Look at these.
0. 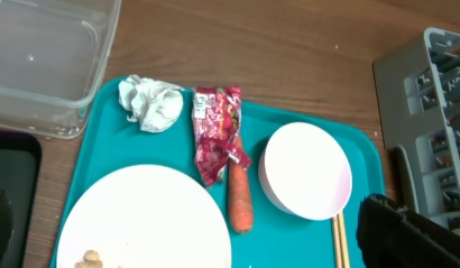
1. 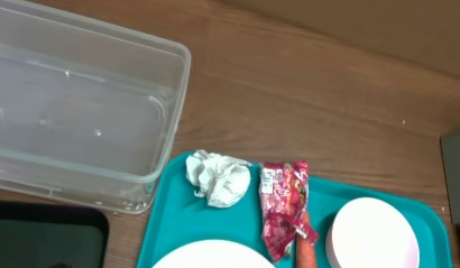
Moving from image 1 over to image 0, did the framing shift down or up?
Down.
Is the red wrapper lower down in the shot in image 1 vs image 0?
Yes.
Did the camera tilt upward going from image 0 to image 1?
Yes.
